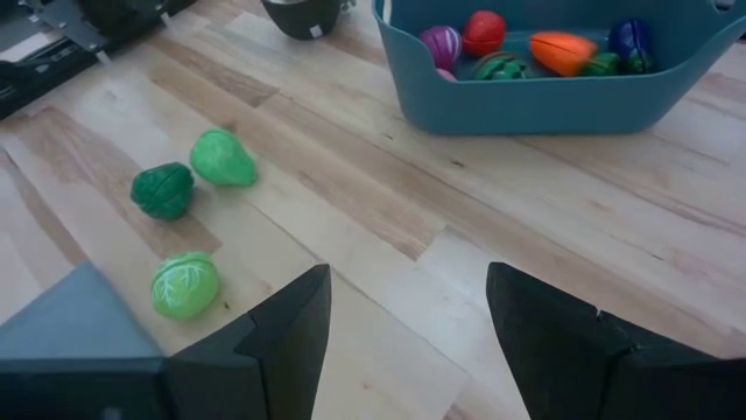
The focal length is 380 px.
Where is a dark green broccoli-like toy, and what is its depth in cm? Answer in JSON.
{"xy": [164, 182], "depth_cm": 33.4}
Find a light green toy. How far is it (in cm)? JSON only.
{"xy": [184, 286], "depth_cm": 27.3}
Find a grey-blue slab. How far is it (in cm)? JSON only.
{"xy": [76, 324], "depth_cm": 29.4}
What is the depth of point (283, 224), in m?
0.339
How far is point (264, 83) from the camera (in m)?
0.457
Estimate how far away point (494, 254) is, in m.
0.297
